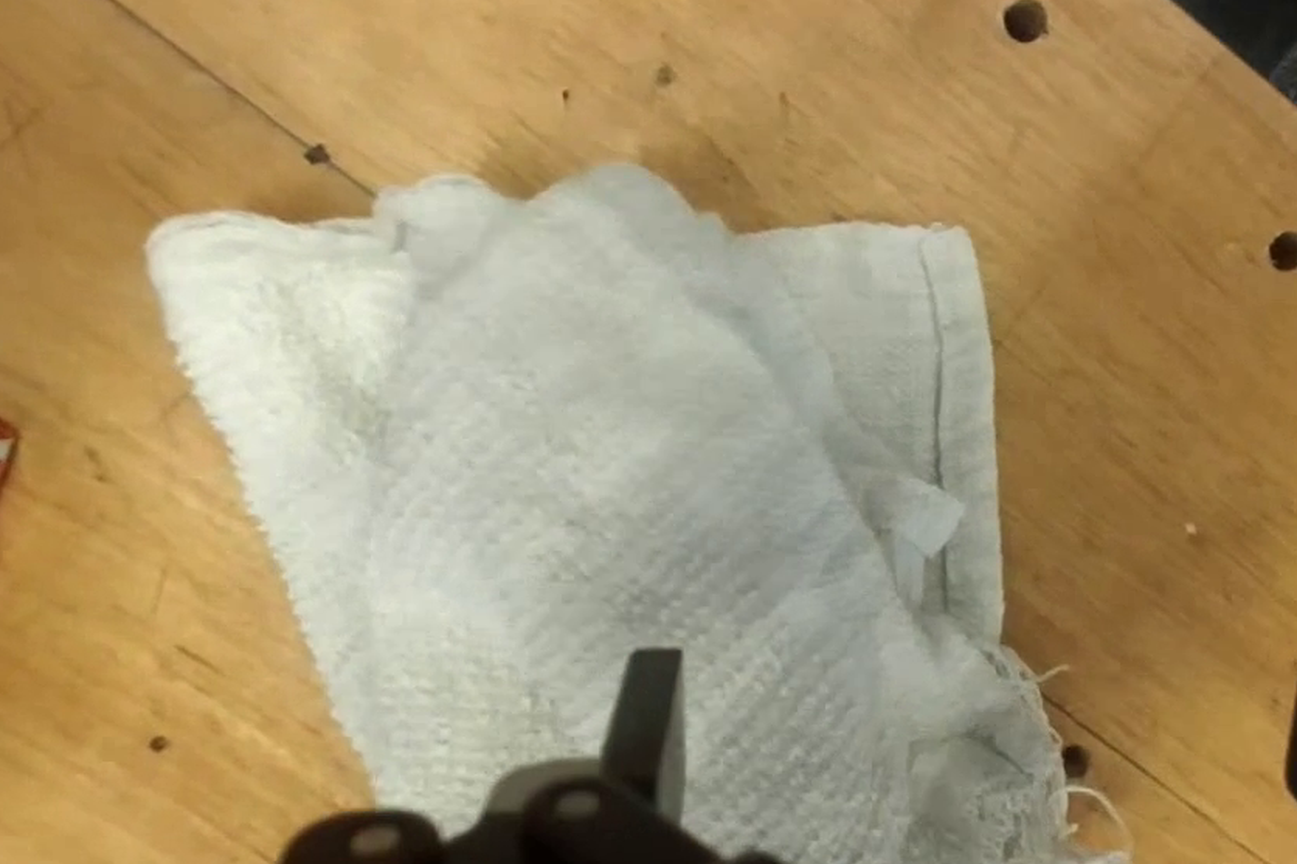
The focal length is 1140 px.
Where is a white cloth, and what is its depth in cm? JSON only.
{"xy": [604, 422], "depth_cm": 21.2}
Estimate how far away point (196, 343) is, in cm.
24.1
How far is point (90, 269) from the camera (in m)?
0.26
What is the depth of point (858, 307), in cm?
26.4
